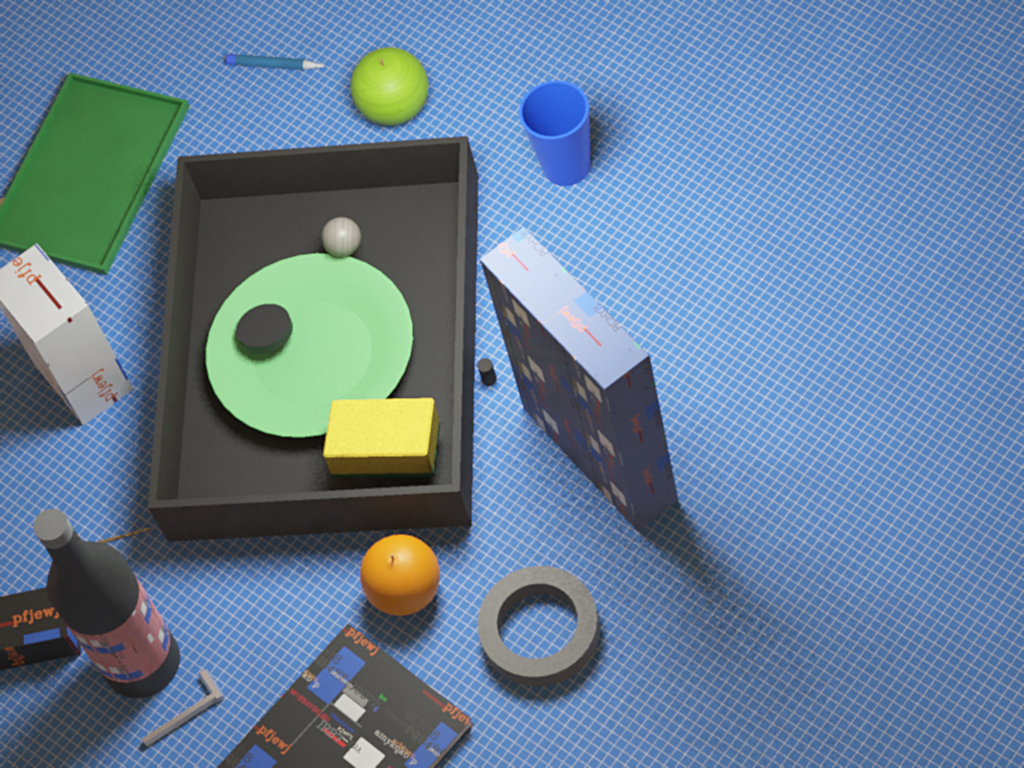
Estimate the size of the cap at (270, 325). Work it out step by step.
True span ≈ 5.5 cm
Endpoints: (240, 340), (289, 316)
Span in the image = √((289 - 240)² + (340 - 316)²) = 55 px
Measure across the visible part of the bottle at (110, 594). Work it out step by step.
True span ≈ 7.3 cm
Endpoints: (66, 623), (136, 579)
Span in the image = √((136 - 66)² + (623 - 579)²) = 83 px
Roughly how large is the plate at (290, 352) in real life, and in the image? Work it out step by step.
True span ≈ 20.8 cm
Endpoints: (217, 395), (397, 290)
Span in the image = √((397 - 217)² + (395 - 290)²) = 208 px
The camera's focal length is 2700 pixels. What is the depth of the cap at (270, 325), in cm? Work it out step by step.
Distance = focal length · true span / span in the image = 2700 · 5.5 / 55 = 270.0 cm
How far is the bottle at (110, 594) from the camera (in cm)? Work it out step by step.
Distance = focal length · true span / span in the image = 2700 · 7.3 / 83 = 237.5 cm
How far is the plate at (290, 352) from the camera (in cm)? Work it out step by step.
Distance = focal length · true span / span in the image = 2700 · 20.8 / 208 = 270.0 cm
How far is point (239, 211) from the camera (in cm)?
280.0
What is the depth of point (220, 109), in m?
2.871
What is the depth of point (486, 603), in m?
2.522
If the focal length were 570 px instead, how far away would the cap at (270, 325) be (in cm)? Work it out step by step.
Distance = focal length · true span / span in the image = 570 · 5.5 / 55 = 57.0 cm
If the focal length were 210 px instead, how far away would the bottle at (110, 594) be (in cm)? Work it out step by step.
Distance = focal length · true span / span in the image = 210 · 7.3 / 83 = 18.5 cm
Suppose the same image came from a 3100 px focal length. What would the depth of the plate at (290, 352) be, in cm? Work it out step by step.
Distance = focal length · true span / span in the image = 3100 · 20.8 / 208 = 310.0 cm
